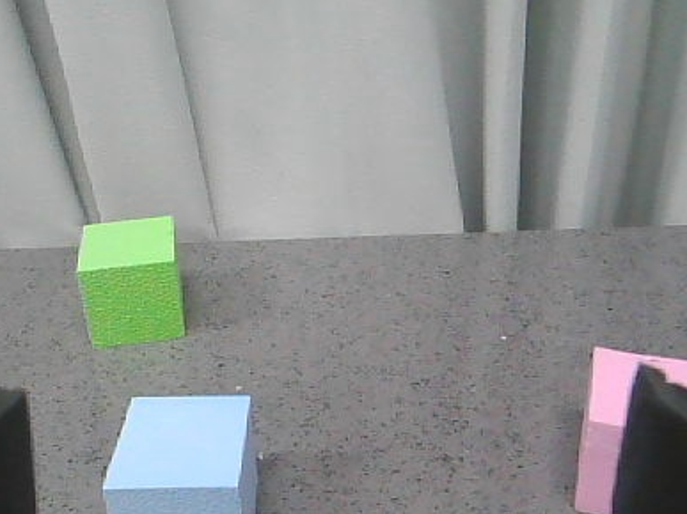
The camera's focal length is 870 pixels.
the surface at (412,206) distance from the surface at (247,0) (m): 0.199
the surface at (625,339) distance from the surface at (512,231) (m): 0.152
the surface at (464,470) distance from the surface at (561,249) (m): 0.251
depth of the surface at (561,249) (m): 0.665
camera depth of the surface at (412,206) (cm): 68.0
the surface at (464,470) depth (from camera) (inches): 18.5
